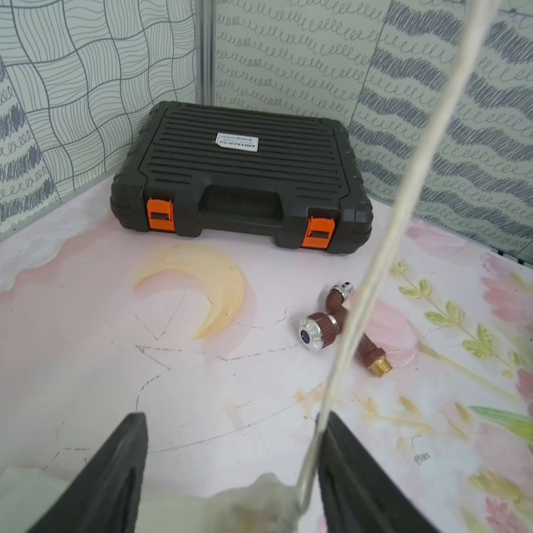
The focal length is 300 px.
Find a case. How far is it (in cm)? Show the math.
Location: (248, 171)
Opposite edges: (123, 162), (365, 190)
Span in the image = sqrt((365 - 123)**2 + (190 - 162)**2) = 244 px
Physical span ~ 35.3 cm
Depth = focal length * physical span / span in the image = 300 * 35.3 / 244 = 43.4 cm
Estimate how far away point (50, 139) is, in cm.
46.5
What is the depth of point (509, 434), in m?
0.32
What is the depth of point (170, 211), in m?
0.41
